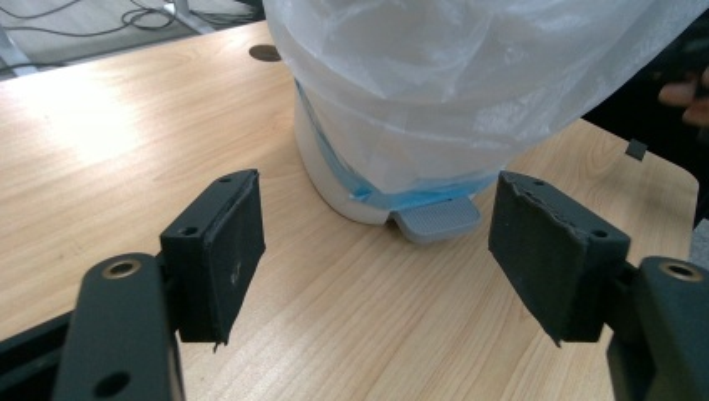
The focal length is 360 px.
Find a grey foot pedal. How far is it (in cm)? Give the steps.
Location: (437, 221)
Edge pixels: (433, 204), (442, 240)
Size in pixels = sqrt((442 - 433)**2 + (240 - 204)**2) = 37 px
Physical size ~ 3.0 cm
Depth = focal length * physical size / size in pixels = 360 * 3.0 / 37 = 29.2 cm
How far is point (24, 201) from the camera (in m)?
0.27
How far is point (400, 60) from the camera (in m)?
0.17
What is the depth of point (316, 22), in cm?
19.1
